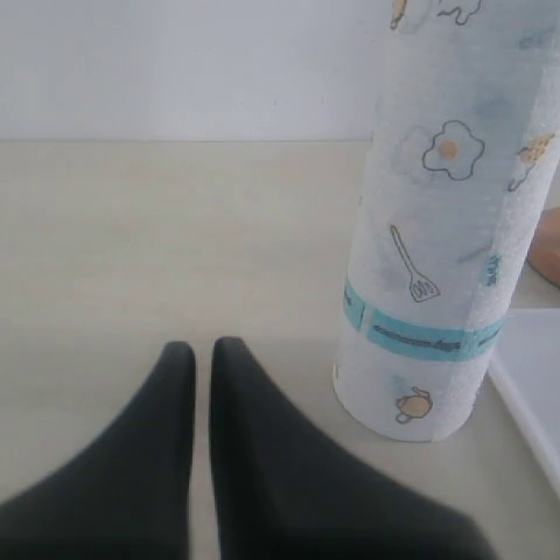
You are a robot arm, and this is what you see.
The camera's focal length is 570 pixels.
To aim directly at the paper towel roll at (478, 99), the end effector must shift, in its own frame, up.
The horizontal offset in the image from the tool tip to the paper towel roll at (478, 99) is 10.4 centimeters to the right.
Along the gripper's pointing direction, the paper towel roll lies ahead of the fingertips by 12.8 centimeters.
